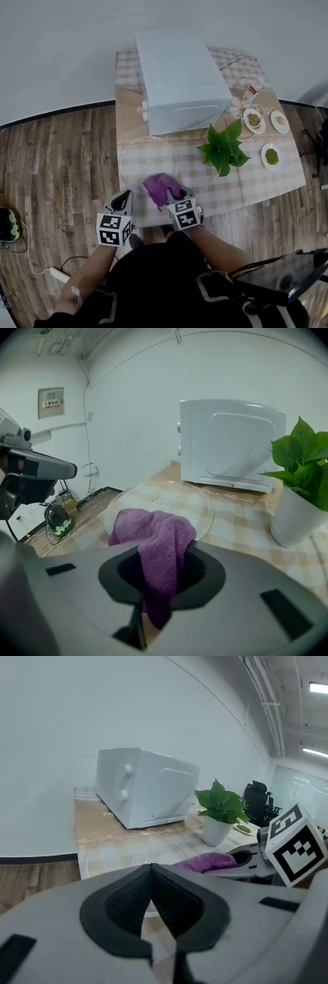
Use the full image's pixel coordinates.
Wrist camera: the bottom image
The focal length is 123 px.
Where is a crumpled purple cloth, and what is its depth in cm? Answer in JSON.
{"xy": [200, 862], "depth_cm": 20.7}
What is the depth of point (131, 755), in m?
0.339
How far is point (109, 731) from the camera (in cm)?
86.3
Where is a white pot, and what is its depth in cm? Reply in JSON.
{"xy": [215, 833], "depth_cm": 37.9}
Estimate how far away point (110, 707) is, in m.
0.788
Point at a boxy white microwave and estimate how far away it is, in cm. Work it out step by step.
Location: (145, 798)
Endpoints: (131, 829), (152, 752)
Span in pixels = √((152 − 131)² + (829 − 752)²) = 80 px
Actual span ≈ 23.8 cm
Distance = focal length × actual span ÷ span in pixels = 123 × 23.8 ÷ 80 = 36.6 cm
